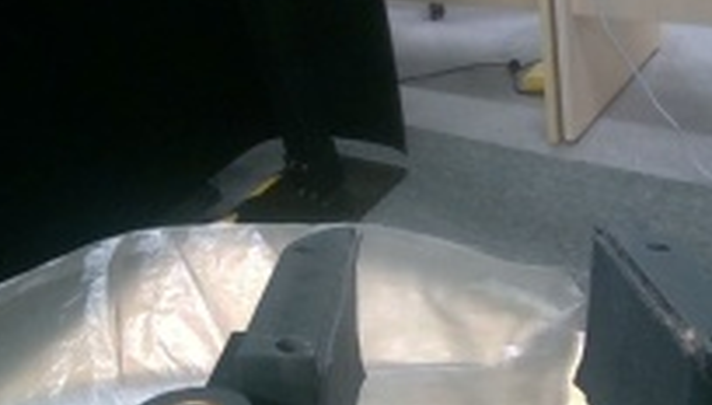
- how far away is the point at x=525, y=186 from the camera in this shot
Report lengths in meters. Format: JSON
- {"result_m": 1.72}
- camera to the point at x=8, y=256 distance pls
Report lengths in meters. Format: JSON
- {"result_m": 1.44}
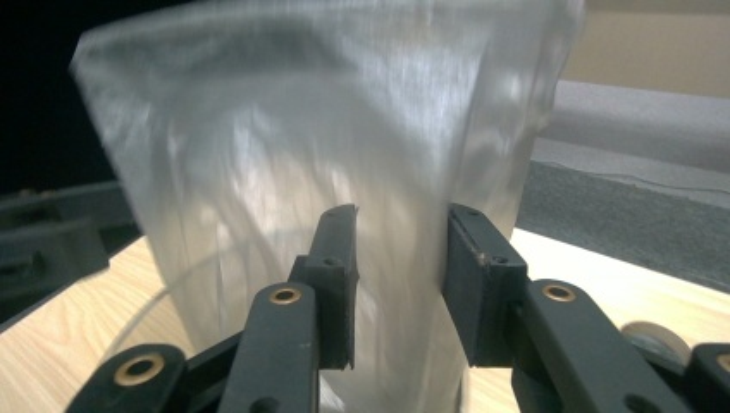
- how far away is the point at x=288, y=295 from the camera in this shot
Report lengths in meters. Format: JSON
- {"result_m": 0.07}
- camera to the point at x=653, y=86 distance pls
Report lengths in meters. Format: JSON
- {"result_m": 1.23}
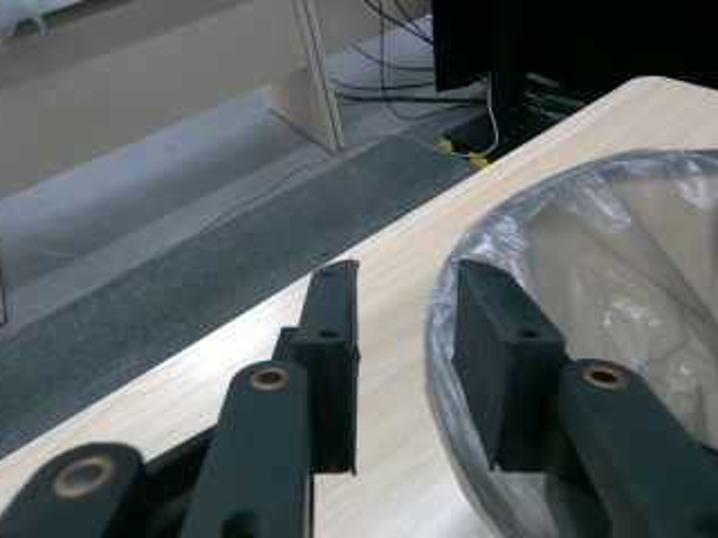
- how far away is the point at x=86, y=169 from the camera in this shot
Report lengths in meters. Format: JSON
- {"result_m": 2.03}
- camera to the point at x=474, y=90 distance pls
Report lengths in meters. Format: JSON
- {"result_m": 1.93}
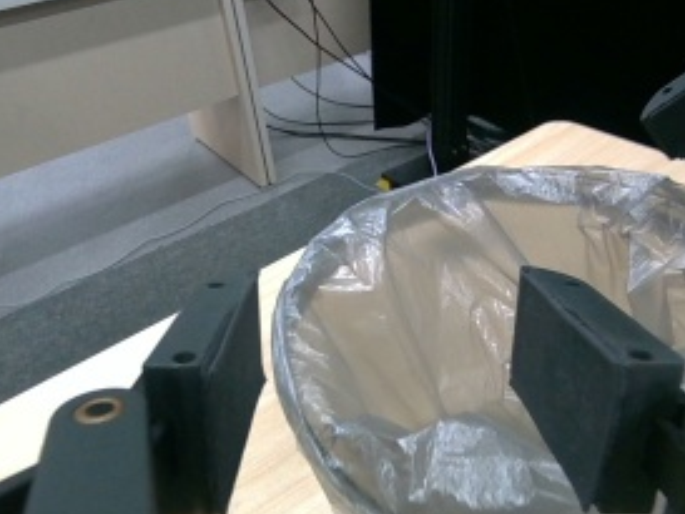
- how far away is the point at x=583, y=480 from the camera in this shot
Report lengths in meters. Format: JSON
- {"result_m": 0.08}
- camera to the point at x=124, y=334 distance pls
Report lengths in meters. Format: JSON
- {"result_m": 1.35}
